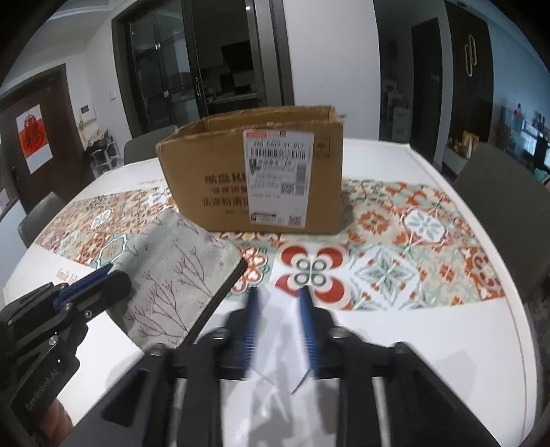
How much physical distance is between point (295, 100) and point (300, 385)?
1.510 meters

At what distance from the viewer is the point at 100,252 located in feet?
1.040

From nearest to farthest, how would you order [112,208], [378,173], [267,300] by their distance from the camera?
1. [267,300]
2. [378,173]
3. [112,208]

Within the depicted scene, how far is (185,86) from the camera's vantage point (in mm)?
1317

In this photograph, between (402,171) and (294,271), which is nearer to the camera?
(294,271)

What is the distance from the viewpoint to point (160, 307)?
12.0cm

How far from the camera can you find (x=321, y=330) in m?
0.079

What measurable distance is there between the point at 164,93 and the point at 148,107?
0.873ft

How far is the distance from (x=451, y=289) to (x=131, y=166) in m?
1.127

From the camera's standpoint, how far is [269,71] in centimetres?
122.2

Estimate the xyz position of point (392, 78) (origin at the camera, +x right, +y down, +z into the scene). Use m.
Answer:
(2.001, -2.761, 2.520)

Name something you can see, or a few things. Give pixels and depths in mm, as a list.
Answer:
- box (254, 179): 242 mm
- patterned tile cloth (412, 240): 260 mm
- white tissue (282, 340): 186 mm

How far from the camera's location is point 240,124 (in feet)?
1.079

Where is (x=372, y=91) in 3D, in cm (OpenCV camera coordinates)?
(62.2, -96.5, 105.8)

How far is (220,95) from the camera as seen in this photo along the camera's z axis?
314.8cm

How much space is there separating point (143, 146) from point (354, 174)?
926 mm

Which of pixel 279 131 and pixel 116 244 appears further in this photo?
pixel 116 244

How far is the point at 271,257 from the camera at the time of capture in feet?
0.881
